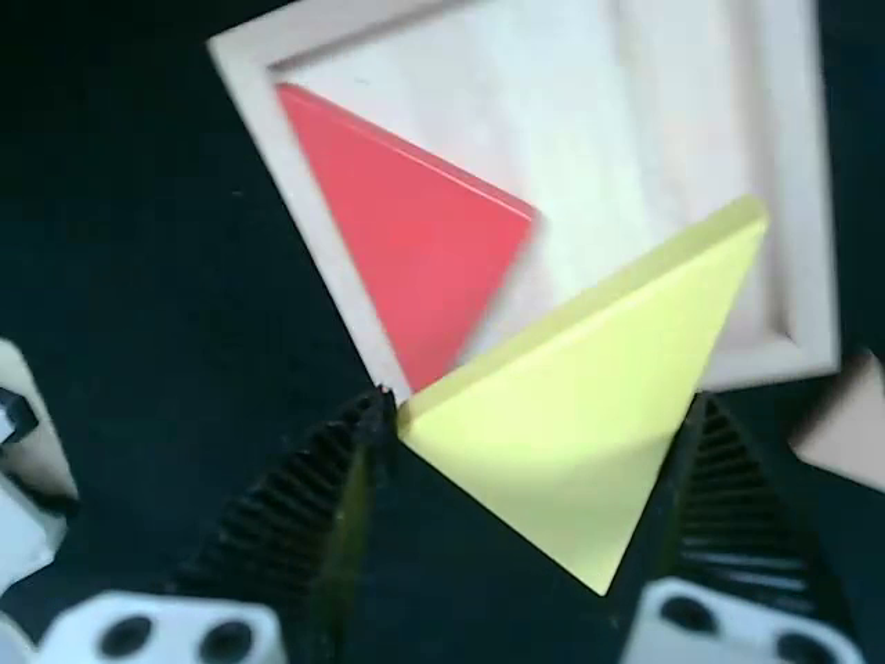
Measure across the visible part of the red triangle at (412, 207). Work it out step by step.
Physical size ~ 3.9 cm
Edge pixels: (343, 240), (477, 178)
Apparent size = sqrt((477 - 343)**2 + (240 - 178)**2) = 148 px
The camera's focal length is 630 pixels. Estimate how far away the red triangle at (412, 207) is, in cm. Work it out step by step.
Distance from the camera = focal length * physical size / apparent size = 630 * 3.9 / 148 = 16.6 cm
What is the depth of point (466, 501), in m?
0.219
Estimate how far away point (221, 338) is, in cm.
19.1
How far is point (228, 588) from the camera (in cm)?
8.3
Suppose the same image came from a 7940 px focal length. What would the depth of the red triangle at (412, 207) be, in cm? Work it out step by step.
Distance from the camera = focal length * physical size / apparent size = 7940 * 3.9 / 148 = 209.2 cm
